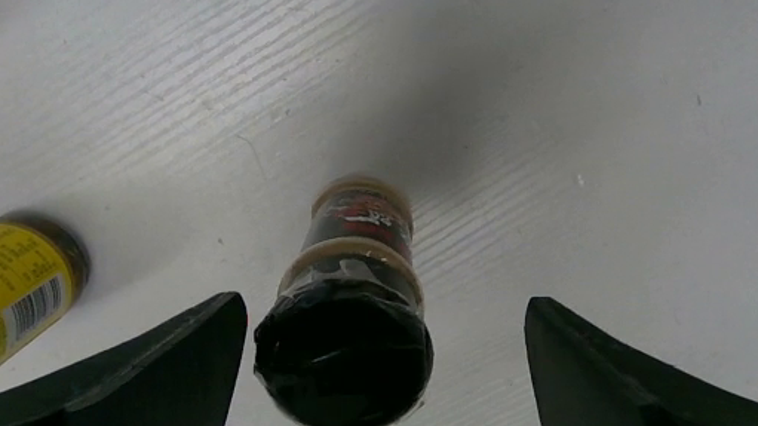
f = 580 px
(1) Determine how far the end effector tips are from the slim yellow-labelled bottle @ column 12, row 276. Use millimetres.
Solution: 130
